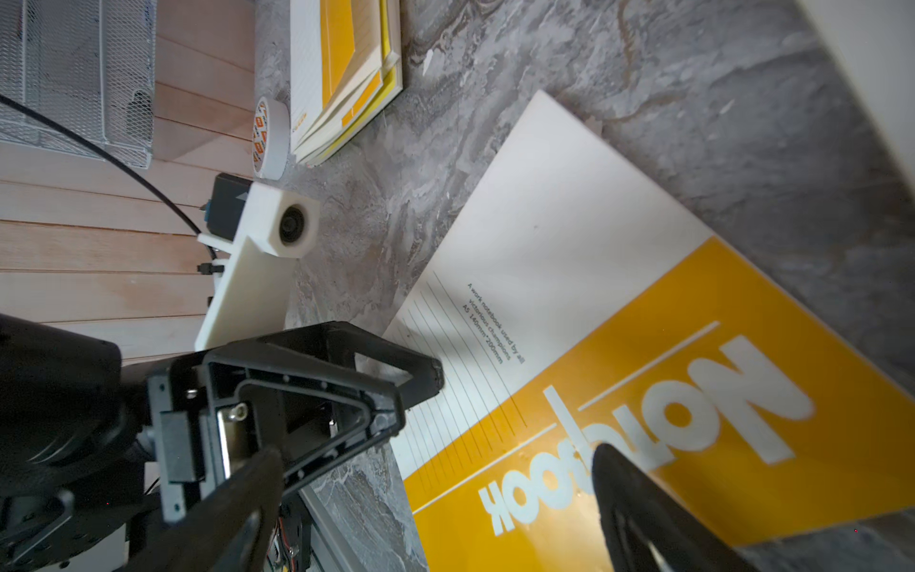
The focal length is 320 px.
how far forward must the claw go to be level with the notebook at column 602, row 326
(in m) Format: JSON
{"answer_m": 0.034}

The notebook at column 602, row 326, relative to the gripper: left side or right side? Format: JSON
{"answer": "right"}

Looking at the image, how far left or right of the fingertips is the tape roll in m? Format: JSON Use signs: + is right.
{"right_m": -0.208}

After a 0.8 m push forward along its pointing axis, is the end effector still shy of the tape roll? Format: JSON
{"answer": false}

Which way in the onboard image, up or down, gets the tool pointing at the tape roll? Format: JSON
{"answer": "up"}

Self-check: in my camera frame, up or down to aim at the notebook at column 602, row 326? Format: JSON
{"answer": "up"}

